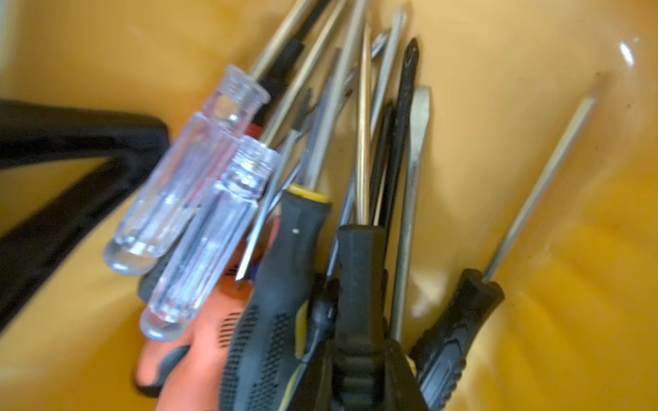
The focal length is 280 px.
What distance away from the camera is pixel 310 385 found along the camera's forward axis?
7.5 centimetres

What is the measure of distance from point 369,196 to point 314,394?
62 mm

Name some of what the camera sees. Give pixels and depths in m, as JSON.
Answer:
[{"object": "black-handled screwdriver", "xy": [363, 117], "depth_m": 0.100}, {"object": "yellow-collared screwdriver", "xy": [277, 291], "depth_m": 0.094}]

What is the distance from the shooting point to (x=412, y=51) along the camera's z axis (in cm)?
9.7

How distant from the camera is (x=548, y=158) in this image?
0.09 metres

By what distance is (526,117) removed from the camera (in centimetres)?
9.1

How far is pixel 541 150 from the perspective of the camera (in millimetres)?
92

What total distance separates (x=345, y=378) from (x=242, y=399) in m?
0.04

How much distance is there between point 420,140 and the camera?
4.06 inches

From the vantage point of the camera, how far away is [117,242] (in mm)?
101

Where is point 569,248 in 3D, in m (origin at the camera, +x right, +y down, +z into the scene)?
(0.089, 0.015, 0.098)

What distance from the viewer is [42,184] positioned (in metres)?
0.09

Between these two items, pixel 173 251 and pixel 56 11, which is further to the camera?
pixel 173 251

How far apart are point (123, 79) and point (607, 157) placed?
6.13 inches

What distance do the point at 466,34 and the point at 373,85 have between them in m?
0.04

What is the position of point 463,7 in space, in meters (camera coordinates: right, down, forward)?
(0.046, -0.063, 0.091)

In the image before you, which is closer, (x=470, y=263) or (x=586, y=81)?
(x=586, y=81)

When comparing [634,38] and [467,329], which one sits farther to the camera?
[467,329]
